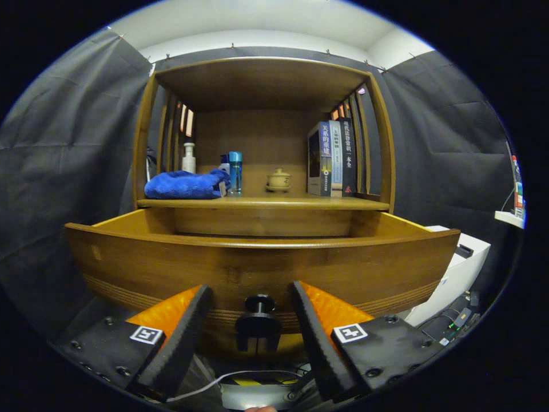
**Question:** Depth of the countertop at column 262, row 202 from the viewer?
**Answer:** The countertop at column 262, row 202 sits about 34.8 cm away.

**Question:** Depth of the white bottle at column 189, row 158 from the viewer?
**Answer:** The white bottle at column 189, row 158 sits about 55.3 cm away.

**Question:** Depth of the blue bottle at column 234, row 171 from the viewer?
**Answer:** The blue bottle at column 234, row 171 sits about 58.5 cm away.

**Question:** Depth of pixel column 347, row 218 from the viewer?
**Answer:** Pixel column 347, row 218 sits about 50.5 cm away.

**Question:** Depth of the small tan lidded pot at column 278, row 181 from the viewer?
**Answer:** The small tan lidded pot at column 278, row 181 sits about 61.6 cm away.

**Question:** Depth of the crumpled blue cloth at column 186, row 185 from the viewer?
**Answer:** The crumpled blue cloth at column 186, row 185 sits about 35.0 cm away.

